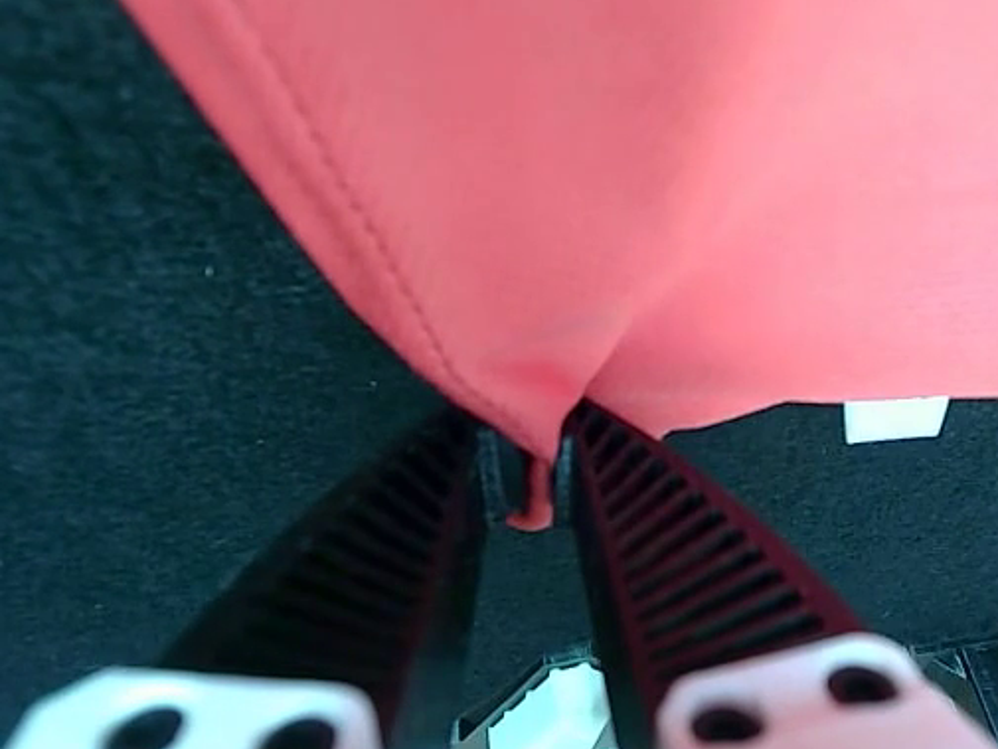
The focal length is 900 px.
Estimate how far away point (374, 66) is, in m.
0.098
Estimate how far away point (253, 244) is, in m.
0.114
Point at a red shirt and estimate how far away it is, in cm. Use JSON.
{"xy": [751, 123], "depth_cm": 11.1}
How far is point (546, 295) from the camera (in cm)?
12.1
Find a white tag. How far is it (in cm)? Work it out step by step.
Pixel: (894, 417)
Edge pixels: (844, 423), (944, 417)
Span in pixels = √((944 − 844)² + (423 − 417)²) = 100 px
Real span ≈ 2.0 cm
Distance from the camera = focal length × real span ÷ span in pixels = 900 × 2.0 ÷ 100 = 18.0 cm
